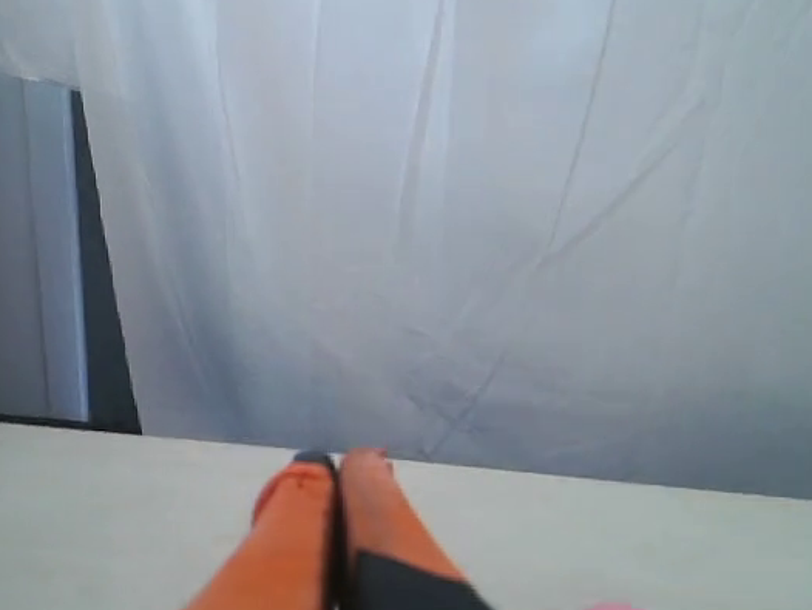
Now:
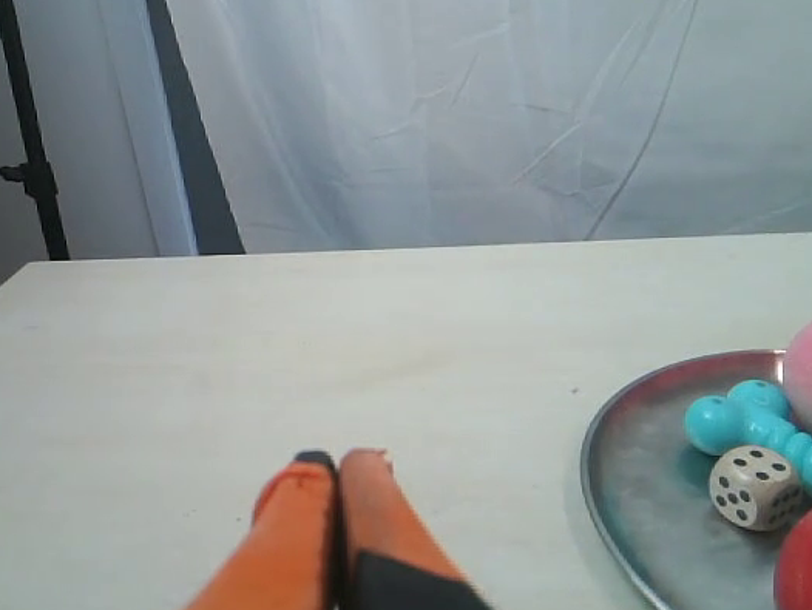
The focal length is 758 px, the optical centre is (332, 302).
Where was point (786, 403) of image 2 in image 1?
out of view
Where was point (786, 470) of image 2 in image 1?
out of view
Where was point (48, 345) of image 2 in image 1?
out of view
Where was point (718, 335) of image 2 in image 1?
[523, 583]
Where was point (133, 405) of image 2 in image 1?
[21, 608]
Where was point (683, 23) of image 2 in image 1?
[529, 288]
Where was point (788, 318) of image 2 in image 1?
[577, 572]
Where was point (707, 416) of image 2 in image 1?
out of view
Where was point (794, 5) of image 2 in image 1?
[614, 290]
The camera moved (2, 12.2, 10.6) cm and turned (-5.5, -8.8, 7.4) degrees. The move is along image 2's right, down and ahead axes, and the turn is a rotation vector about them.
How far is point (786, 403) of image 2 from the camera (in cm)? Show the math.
Same point in image 1: out of view, so can't triangulate
Estimated depth ≈ 40.4 cm
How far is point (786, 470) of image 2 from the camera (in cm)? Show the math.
Same point in image 1: out of view, so can't triangulate
Estimated depth ≈ 35.3 cm
